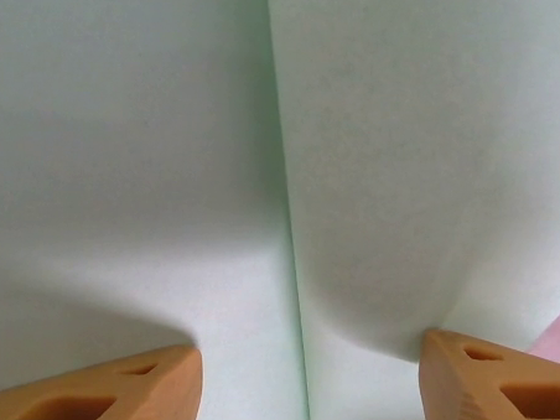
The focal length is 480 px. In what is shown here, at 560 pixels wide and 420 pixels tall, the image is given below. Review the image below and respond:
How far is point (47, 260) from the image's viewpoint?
6.3cm

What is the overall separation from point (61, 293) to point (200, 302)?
0.93 inches

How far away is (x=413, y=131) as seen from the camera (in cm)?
8.1

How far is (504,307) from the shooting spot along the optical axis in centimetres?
10.0

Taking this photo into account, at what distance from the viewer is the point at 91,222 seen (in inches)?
2.51

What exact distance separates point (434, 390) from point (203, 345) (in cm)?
4.2

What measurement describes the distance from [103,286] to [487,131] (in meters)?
0.068

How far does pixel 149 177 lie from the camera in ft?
0.217

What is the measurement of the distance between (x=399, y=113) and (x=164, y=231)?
0.042 m

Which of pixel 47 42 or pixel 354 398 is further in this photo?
pixel 354 398

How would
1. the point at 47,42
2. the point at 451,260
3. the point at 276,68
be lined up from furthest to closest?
the point at 451,260
the point at 276,68
the point at 47,42

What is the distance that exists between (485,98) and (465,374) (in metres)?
0.045

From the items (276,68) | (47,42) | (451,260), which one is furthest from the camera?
(451,260)

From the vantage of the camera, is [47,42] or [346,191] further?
[346,191]

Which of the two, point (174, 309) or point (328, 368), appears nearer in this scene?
point (174, 309)

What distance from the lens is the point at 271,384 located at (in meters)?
0.108

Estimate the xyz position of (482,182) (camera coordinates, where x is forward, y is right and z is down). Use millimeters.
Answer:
(88, 38, -5)

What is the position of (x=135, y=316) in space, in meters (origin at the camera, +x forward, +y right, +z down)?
(0.077, -0.022, 0.016)

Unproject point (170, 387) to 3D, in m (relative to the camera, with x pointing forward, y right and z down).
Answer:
(0.081, -0.018, 0.029)

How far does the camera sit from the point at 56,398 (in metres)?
0.074

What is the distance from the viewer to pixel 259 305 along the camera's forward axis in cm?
9.2

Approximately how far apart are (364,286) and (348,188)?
2.1 centimetres

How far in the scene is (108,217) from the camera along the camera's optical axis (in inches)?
2.56
